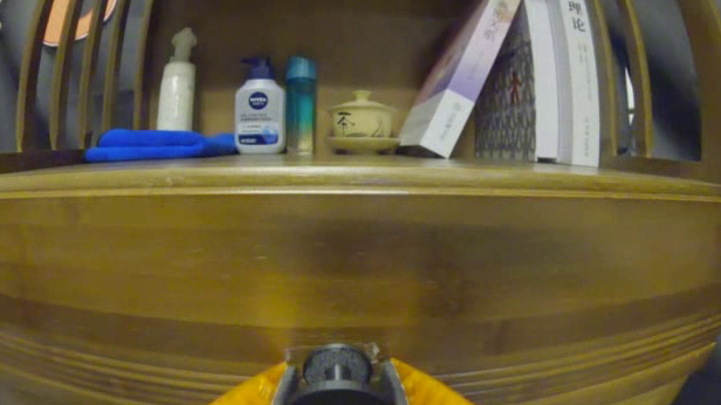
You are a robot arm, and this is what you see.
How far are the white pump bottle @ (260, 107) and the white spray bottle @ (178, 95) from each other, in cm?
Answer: 10.7
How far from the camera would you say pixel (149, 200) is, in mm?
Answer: 131
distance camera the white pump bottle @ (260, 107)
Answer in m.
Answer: 0.421
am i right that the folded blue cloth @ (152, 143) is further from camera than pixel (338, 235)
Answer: yes
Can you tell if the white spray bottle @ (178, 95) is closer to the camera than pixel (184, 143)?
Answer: no
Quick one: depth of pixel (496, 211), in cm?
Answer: 14.2
